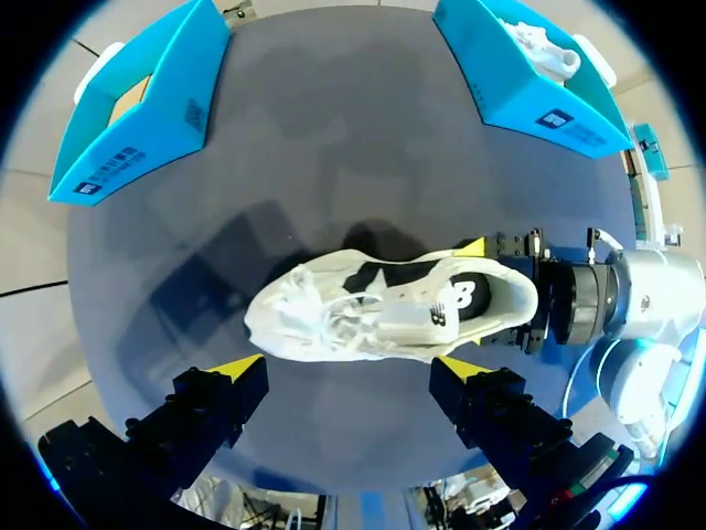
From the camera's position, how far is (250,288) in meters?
0.269

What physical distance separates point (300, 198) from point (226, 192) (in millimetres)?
102

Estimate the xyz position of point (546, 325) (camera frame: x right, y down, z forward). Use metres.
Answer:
(0.201, 0.056, 0.172)

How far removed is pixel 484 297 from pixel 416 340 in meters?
0.114

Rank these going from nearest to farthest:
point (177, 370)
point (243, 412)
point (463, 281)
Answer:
1. point (243, 412)
2. point (463, 281)
3. point (177, 370)

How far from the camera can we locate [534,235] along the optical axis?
0.596ft

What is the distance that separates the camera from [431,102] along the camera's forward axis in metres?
0.251

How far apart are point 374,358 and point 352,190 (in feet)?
0.604

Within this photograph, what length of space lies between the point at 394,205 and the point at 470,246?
99mm

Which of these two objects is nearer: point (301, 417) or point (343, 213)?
point (343, 213)

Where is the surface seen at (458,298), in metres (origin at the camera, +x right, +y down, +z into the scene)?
(0.118, 0.031, 0.236)

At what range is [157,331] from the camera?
273 mm

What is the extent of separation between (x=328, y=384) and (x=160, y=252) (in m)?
0.310

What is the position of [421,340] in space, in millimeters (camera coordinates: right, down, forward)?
(59, 58, 180)

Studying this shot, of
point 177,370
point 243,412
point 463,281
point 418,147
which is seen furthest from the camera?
point 177,370

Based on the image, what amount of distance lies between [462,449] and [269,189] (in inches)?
20.70

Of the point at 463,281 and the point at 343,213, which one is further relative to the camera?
the point at 343,213

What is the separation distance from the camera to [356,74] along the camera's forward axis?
0.809ft

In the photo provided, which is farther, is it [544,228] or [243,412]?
[544,228]

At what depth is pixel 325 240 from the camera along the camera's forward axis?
0.266 m

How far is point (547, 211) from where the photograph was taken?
0.265 metres

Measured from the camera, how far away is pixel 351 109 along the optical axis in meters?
0.252

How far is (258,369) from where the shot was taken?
9.9cm
